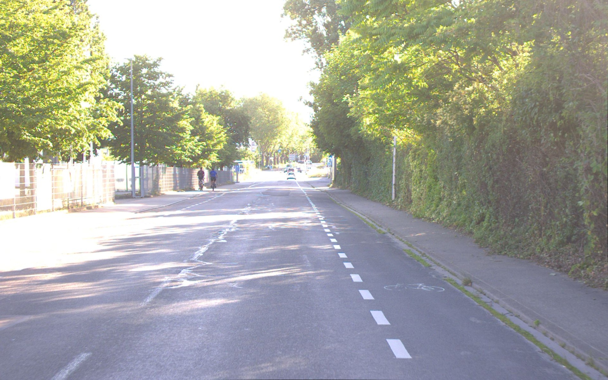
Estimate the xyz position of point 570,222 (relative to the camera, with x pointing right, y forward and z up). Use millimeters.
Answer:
(4154, 16770, -563)

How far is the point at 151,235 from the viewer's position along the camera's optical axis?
23.2 metres

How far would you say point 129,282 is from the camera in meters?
13.8

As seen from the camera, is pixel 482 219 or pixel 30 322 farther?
pixel 482 219

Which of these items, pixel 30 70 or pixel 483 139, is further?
pixel 30 70

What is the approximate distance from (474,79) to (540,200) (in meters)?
5.74

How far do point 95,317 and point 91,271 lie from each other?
4756mm

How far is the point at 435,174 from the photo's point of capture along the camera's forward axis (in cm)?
3331

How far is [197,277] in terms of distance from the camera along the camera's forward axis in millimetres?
14493

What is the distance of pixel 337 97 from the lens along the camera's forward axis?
5525 cm

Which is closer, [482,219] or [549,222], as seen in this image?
[549,222]

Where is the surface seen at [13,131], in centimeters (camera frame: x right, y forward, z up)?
(-795, 2992, 150)

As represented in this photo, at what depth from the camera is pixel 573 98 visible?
17.1 m

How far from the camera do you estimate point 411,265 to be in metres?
16.3

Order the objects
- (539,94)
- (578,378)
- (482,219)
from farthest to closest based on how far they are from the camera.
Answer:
(482,219) > (539,94) > (578,378)

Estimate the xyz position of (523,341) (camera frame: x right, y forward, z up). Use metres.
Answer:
(1.98, 9.68, -1.38)

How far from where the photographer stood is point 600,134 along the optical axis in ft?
50.9

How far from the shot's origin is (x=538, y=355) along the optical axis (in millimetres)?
8932

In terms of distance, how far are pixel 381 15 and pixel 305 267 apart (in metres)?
9.70

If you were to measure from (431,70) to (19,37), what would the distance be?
1263cm

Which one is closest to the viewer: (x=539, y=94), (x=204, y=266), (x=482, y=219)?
(x=204, y=266)

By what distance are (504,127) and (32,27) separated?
1493 cm

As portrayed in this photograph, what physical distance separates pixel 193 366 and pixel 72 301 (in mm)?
4235
